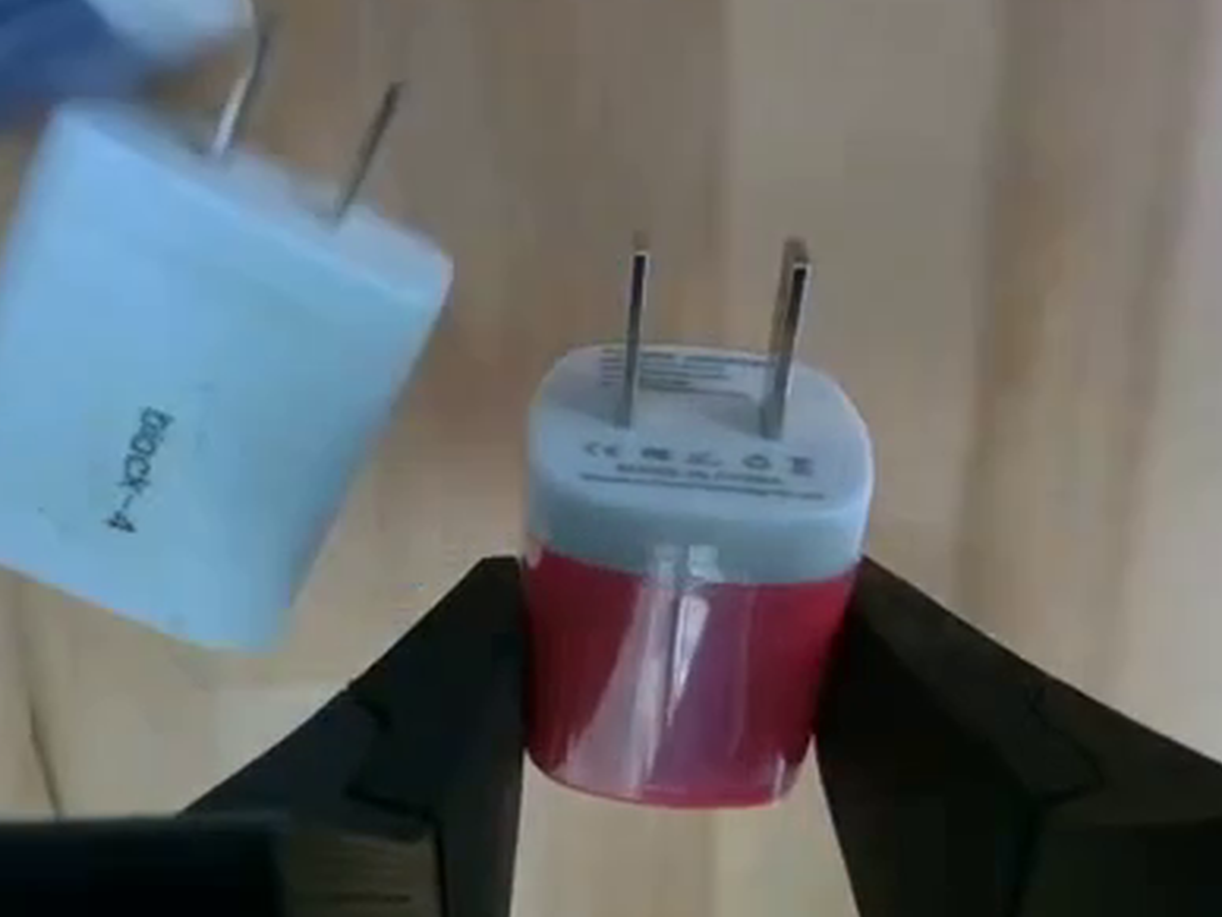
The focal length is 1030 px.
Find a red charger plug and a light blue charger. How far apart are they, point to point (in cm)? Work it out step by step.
Red charger plug: at (694, 619), depth ≈ 8.3 cm
Light blue charger: at (168, 398), depth ≈ 9.7 cm
Gap in the image plane ≈ 5.2 cm
Depth gap = 9.7 - 8.3 = 1.4 cm
Straight-line distance = √(gap in the image plane² + depth gap²) = √(5.2² + 1.4²) = 5.4 cm
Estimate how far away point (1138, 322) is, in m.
0.132
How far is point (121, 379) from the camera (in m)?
0.096
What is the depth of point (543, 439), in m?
0.084
